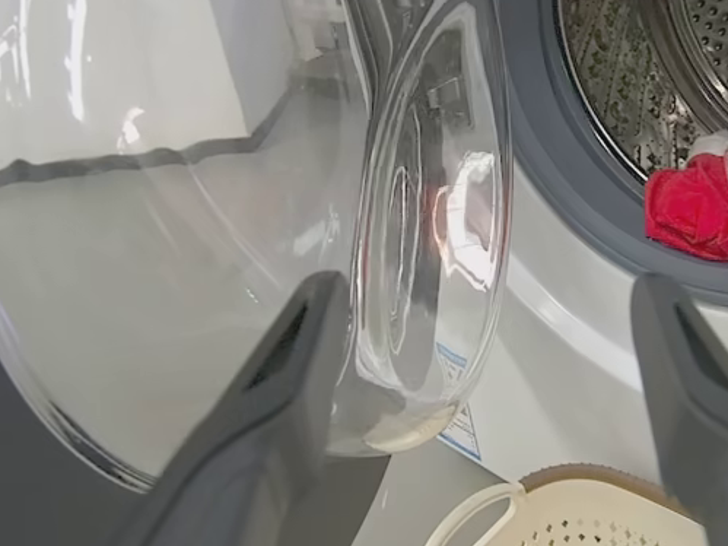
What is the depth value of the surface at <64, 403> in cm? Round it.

Approximately 21 cm.

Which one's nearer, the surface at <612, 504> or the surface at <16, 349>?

That would be the surface at <16, 349>.

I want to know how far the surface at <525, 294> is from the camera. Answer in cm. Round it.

Its depth is about 52 cm.

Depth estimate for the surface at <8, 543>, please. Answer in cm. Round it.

Maybe 20 cm.

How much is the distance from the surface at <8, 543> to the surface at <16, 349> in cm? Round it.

The distance is about 5 cm.

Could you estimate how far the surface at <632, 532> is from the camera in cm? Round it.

I'd say 52 cm.

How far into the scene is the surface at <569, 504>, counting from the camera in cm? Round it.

Its depth is about 54 cm.

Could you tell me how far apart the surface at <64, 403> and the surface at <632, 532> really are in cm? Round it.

Roughly 44 cm.

